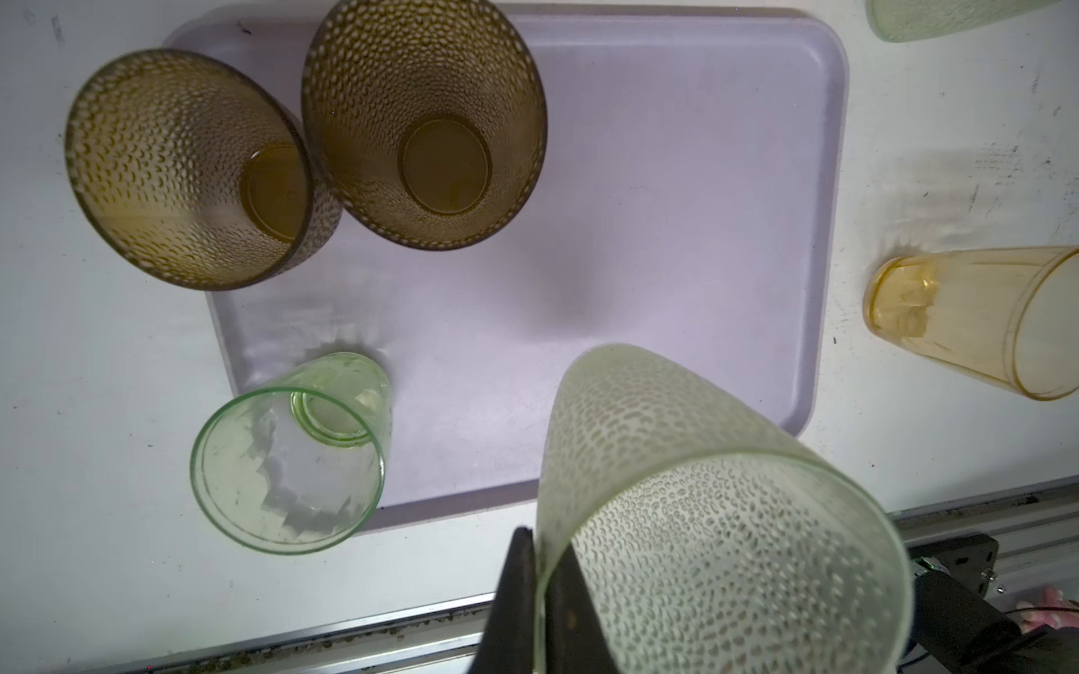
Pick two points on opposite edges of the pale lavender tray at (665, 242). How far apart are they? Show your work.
Real span: about 38.9 cm
Opposite edges: (217, 327), (836, 176)
Apparent span = sqrt((836 - 217)^2 + (327 - 176)^2) = 637 px
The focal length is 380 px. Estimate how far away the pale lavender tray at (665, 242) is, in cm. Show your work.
Depth = focal length * real span / apparent span = 380 * 38.9 / 637 = 23.2 cm
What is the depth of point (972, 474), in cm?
35.6
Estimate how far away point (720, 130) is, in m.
0.238
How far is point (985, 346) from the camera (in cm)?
21.6
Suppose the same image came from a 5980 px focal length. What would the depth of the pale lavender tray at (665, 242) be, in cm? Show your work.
Depth = focal length * real span / apparent span = 5980 * 38.9 / 637 = 365.2 cm
